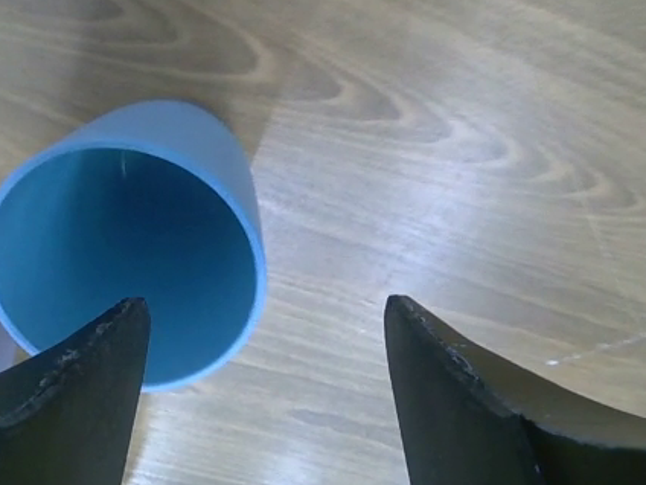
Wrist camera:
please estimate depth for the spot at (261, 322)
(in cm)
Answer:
29.0 cm
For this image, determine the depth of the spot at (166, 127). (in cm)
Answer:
17.2 cm
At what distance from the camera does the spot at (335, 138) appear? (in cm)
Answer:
25.5 cm
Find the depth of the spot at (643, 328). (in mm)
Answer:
308 mm
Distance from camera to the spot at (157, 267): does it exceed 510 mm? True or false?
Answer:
false
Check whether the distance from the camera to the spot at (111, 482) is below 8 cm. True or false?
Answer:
false
